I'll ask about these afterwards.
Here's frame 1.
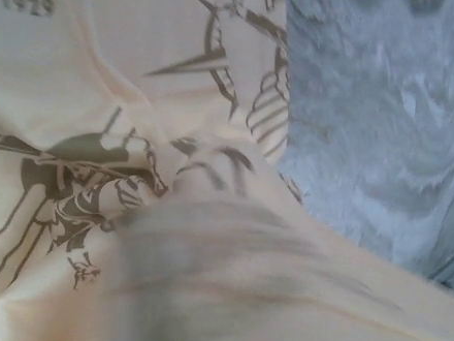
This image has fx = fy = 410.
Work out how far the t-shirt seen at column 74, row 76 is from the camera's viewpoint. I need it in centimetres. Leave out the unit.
16.7
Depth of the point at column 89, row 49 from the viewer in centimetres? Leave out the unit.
17.0
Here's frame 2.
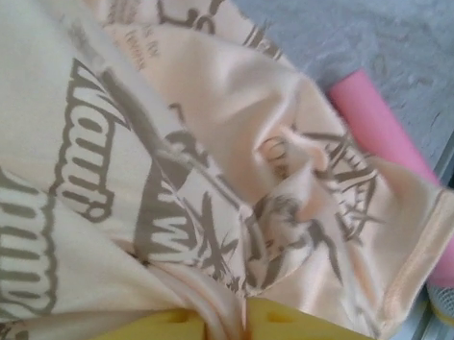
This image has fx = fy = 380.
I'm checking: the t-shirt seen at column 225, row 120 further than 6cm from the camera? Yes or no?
Yes
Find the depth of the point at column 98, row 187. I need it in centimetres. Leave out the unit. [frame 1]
16.7
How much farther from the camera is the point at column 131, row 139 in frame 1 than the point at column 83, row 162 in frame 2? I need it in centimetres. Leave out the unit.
9.4
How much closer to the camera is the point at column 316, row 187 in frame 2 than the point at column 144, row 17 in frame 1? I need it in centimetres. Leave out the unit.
5.7
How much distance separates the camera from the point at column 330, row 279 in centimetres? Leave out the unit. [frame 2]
12.5
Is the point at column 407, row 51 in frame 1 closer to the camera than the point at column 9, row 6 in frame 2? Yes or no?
No
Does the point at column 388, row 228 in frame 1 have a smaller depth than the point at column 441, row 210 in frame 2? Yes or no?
No
